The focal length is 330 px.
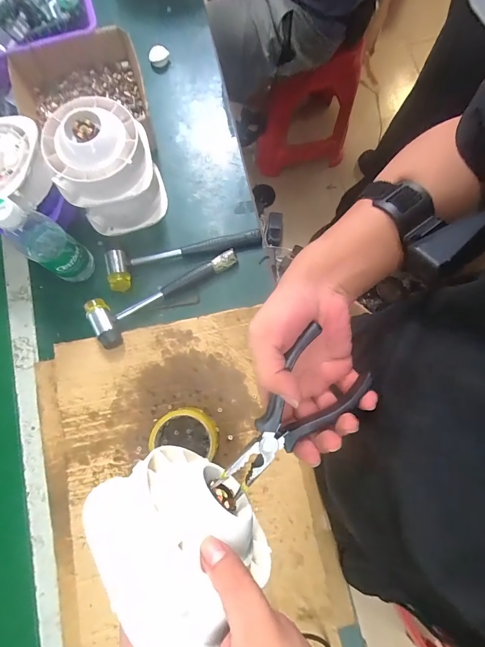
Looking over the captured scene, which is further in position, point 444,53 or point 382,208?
point 444,53

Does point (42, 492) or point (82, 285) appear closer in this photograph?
point (42, 492)

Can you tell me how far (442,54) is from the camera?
21.67 inches

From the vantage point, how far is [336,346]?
0.910 ft

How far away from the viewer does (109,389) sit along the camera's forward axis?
0.51 m

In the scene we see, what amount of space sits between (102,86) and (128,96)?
4.7 centimetres

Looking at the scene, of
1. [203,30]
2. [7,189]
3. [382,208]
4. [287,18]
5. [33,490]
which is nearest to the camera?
[382,208]

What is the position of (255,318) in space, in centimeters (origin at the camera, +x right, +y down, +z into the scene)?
(1.0, -0.3, 23.7)

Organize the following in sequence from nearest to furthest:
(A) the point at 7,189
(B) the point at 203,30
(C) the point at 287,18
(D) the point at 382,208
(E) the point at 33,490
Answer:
(D) the point at 382,208
(A) the point at 7,189
(E) the point at 33,490
(B) the point at 203,30
(C) the point at 287,18

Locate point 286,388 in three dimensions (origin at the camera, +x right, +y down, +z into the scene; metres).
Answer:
(0.031, 0.046, 0.233)

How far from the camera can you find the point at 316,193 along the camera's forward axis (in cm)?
144.3

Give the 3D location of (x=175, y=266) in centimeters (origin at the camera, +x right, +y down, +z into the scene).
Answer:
(-11.3, -9.6, 56.0)

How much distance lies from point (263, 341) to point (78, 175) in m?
0.39

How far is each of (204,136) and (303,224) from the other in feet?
3.28

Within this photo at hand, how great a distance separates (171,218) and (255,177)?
2.900ft

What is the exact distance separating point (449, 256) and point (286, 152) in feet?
3.92

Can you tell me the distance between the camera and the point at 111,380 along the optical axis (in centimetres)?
51.5

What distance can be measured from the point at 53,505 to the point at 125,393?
0.19 metres

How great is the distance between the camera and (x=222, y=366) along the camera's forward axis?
51.4cm

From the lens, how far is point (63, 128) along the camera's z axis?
428 millimetres

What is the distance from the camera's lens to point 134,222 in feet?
1.83

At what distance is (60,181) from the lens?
1.477ft
